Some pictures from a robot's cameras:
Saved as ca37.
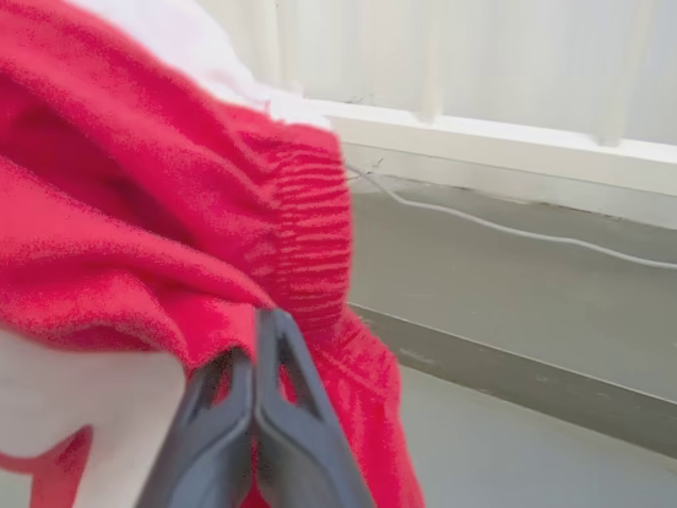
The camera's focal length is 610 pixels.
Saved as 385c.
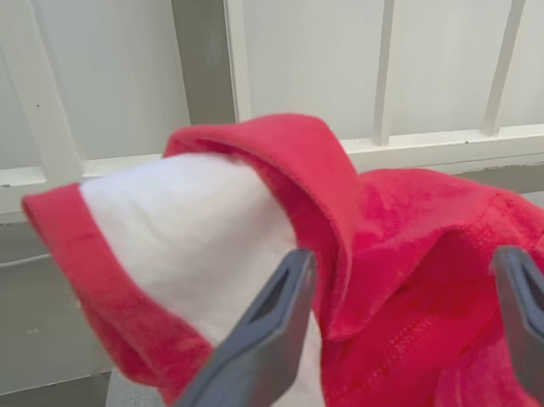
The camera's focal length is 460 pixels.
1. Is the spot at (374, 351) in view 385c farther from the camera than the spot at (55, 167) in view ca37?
yes
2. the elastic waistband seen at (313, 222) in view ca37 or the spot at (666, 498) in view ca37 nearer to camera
the elastic waistband seen at (313, 222) in view ca37
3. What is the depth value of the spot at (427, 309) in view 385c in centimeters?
13.4 centimetres
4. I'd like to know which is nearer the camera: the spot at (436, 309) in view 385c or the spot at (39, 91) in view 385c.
the spot at (436, 309) in view 385c
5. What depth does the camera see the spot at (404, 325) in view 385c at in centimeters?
13.5 centimetres
